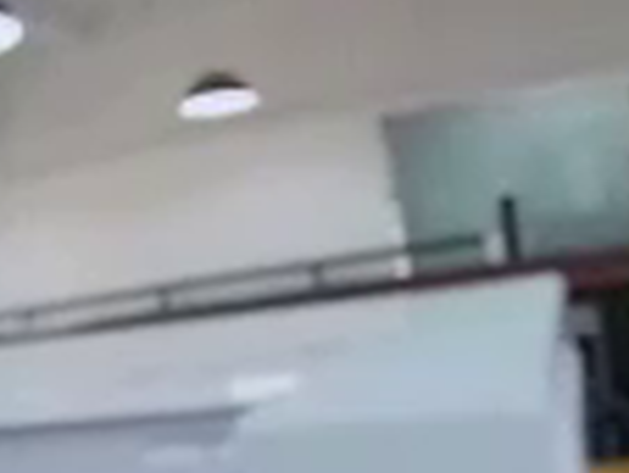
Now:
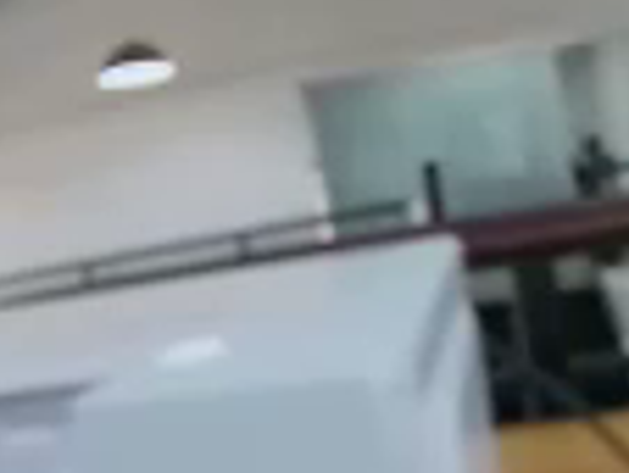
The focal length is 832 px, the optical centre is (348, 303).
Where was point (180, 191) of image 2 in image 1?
[259, 220]
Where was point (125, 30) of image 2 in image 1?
[209, 60]
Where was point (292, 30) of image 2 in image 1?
[374, 63]
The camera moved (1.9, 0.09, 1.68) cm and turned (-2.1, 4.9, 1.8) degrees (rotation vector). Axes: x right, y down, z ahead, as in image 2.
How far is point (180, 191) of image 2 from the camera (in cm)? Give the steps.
Match in image 1: (259, 220)
Lens distortion: small
Corrected for the turn = (259, 220) rotated by (2.1, -4.9, -1.8) degrees = (183, 192)
Parallax in x = 183 − 180 = 3 px, too small to triangulate
Depth ≈ 525.8 cm
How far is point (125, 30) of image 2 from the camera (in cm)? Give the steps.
Match in image 1: (209, 60)
Lens distortion: too large to triangulate
Depth ≈ 523.9 cm
